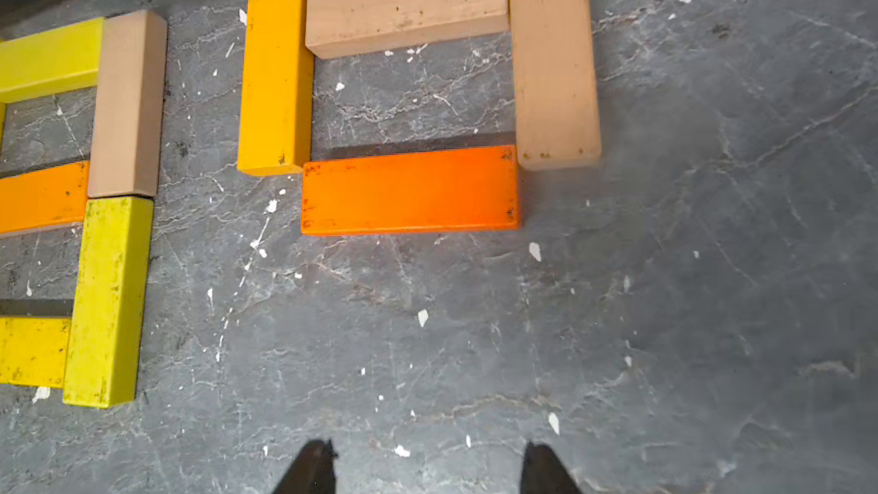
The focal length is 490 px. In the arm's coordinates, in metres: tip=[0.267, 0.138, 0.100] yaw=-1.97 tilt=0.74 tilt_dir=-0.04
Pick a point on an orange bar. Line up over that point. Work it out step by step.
Orange bar: pixel (451, 190)
Where the gripper would land: (512, 389)
Offset right in the image: about -0.019 m
Offset up in the image: about 0.069 m
Image right, in the arm's axes = (cos(yaw), sin(yaw)) = (cos(-1.97), sin(-1.97)) = (-0.389, -0.921)
Image up, in the arm's axes = (-sin(yaw), cos(yaw)) = (0.921, -0.389)
Move = offset right * image right + offset up * image up = -0.019 * (-0.389, -0.921) + 0.069 * (0.921, -0.389) = (0.071, -0.009) m
New position = tip + move = (0.267, 0.138) + (0.071, -0.009) = (0.338, 0.129) m
Distance to move = sqrt(0.071^2 + (-0.009)^2) = 0.072 m
Lined up already (within 0.02 m)? 0.072 >= 0.02, so no
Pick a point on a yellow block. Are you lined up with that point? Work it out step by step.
Yellow block: pixel (276, 107)
Where the gripper would land: (512, 389)
Offset right in the image: about -0.097 m
Offset up in the image: about 0.108 m
Image right, in the arm's axes = (cos(yaw), sin(yaw)) = (cos(-1.97), sin(-1.97)) = (-0.389, -0.921)
Image up, in the arm's axes = (-sin(yaw), cos(yaw)) = (0.921, -0.389)
Move = offset right * image right + offset up * image up = -0.097 * (-0.389, -0.921) + 0.108 * (0.921, -0.389) = (0.137, 0.047) m
New position = tip + move = (0.267, 0.138) + (0.137, 0.047) = (0.404, 0.185) m
Distance to move = sqrt(0.137^2 + 0.047^2) = 0.145 m
Lined up (within 0.02 m)? 0.145 >= 0.02, so no
